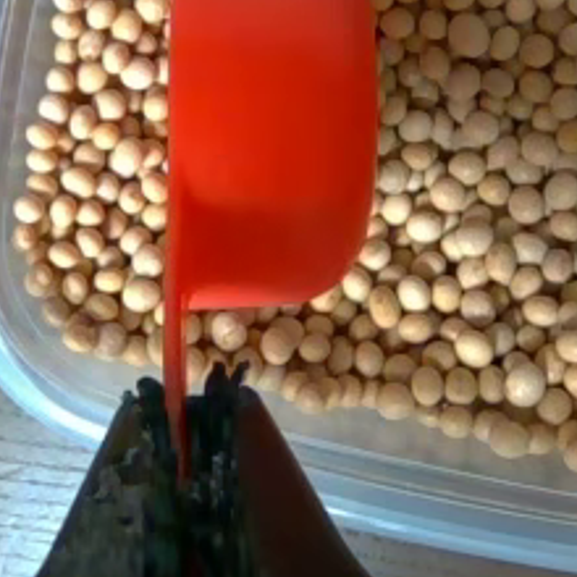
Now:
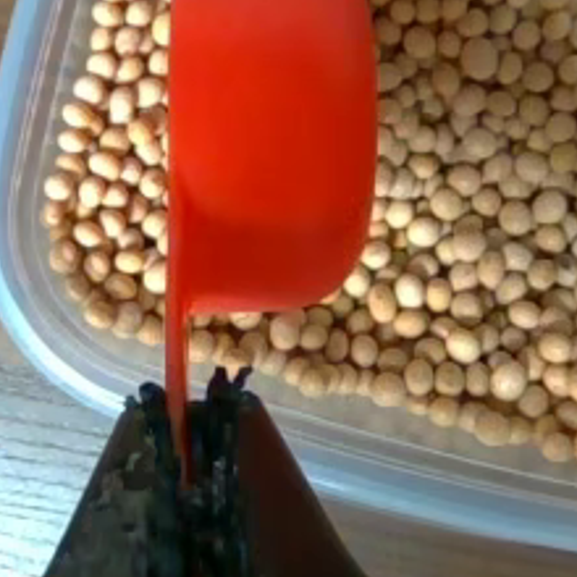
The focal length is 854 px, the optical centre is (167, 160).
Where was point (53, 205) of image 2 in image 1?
[25, 228]
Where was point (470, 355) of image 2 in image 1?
[483, 358]
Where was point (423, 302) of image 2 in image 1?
[429, 304]
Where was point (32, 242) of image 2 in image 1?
[4, 267]
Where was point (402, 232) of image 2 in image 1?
[401, 228]
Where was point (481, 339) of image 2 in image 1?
[494, 340]
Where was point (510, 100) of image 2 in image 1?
[507, 79]
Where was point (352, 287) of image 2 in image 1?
[352, 291]
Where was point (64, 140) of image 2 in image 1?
[32, 159]
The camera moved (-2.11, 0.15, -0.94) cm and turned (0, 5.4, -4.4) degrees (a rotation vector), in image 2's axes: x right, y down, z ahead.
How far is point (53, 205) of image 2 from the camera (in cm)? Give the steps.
Same point in image 1: (25, 228)
Lens distortion: small
Corrected for the turn = (25, 228) rotated by (0, -5.4, 4.4) degrees = (-64, 215)
Parallax in x = -64 − 53 = -117 px
Pixels from centre = -64 − 167 = -231 px
Depth = (focal length × move right − pixels from centre × move ahead) ÷ parallax = (854 × (-2.11) − (-231) × (-0.94)) ÷ (-117) = (-1801.94 − 217.14) ÷ (-117) = -2019.08 ÷ (-117) = 17.3 cm
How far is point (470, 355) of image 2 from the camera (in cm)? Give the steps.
Same point in image 1: (483, 358)
Lens distortion: small
Corrected for the turn = (483, 358) rotated by (0, -5.4, 4.4) degrees = (379, 372)
Parallax in x = 379 − 470 = -91 px
Pixels from centre = 379 − 167 = 212 px
Depth = (focal length × move right − pixels from centre × move ahead) ÷ parallax = (854 × (-2.11) − 212 × (-0.94)) ÷ (-91) = (-1801.94 − (-199.28)) ÷ (-91) = -1602.66 ÷ (-91) = 17.6 cm
